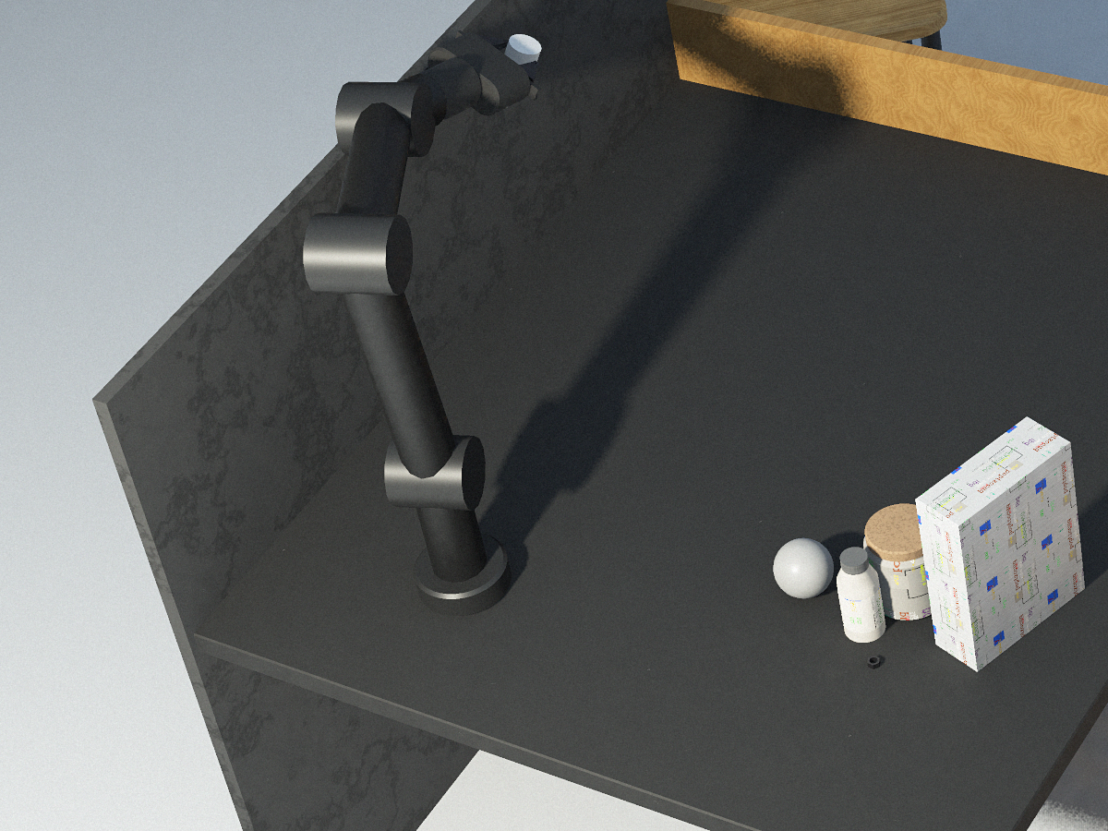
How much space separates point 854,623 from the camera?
368.7cm

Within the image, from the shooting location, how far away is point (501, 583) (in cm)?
384.1

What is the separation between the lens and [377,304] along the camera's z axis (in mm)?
3522

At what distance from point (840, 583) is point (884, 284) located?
0.600 meters

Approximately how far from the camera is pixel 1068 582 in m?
3.679

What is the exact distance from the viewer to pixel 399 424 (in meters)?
3.663

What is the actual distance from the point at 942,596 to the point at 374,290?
2.254ft

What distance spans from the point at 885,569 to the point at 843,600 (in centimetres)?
5.6

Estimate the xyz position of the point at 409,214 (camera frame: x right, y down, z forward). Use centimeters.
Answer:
(-17.2, -24.0, 406.5)

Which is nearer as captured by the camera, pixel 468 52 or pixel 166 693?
pixel 468 52

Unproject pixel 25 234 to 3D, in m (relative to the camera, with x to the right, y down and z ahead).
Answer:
(-0.864, -0.297, 5.565)

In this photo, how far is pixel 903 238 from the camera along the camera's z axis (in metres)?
4.208

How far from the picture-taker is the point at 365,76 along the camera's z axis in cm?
573.4

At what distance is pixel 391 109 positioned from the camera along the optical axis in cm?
377.3

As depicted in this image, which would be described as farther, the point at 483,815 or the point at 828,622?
the point at 483,815

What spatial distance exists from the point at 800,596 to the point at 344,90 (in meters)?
0.759

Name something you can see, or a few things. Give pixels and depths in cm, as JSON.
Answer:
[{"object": "box", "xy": [1001, 543], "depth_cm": 356.4}, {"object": "ball", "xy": [803, 568], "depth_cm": 372.4}]

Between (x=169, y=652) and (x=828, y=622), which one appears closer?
(x=828, y=622)
